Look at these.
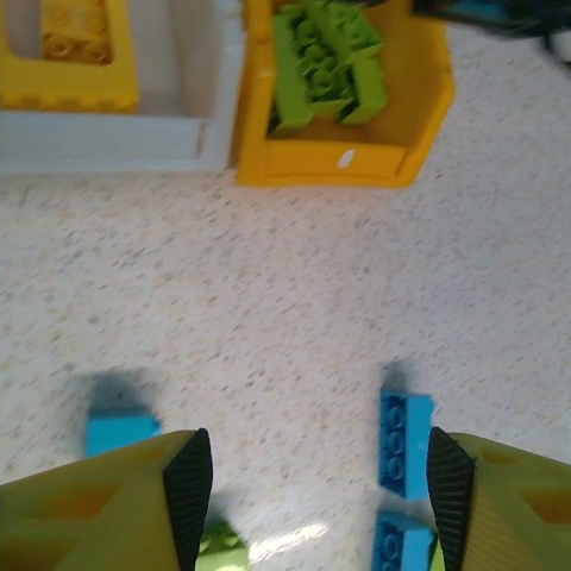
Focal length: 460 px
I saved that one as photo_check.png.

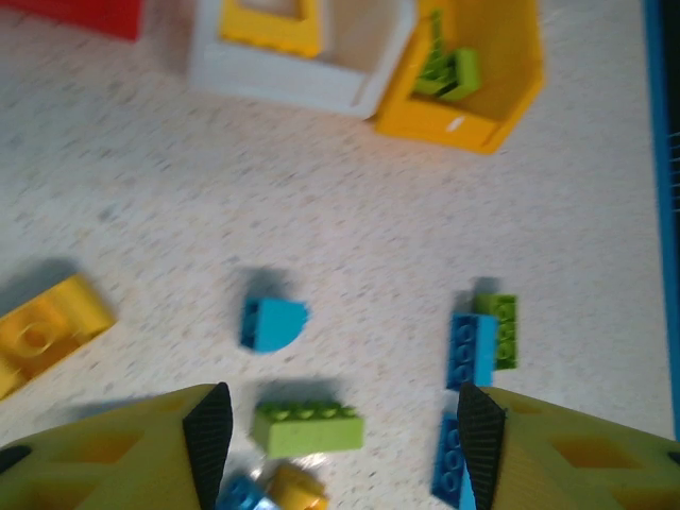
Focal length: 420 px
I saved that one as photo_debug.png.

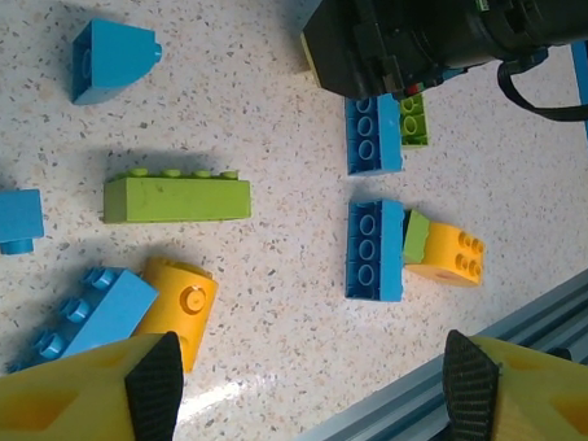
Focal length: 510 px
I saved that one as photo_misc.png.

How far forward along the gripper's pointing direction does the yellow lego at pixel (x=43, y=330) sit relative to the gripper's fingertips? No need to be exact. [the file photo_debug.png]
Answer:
0.08 m
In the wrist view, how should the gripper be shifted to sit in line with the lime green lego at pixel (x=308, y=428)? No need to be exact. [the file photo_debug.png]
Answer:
left by 0.02 m, down by 0.13 m
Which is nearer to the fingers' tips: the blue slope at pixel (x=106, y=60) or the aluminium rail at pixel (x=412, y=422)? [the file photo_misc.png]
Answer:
the blue slope
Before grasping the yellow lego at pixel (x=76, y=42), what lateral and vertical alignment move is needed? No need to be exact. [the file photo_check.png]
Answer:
left by 0.12 m, up by 0.08 m
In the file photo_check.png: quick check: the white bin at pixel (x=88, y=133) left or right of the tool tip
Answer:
left
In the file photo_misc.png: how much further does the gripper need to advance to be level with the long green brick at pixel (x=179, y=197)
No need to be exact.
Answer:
0.13 m
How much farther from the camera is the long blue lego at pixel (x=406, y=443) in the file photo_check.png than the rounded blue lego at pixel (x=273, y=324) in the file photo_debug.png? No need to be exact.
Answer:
0.05 m
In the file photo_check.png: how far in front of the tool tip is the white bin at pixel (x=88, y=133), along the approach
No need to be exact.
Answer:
0.15 m
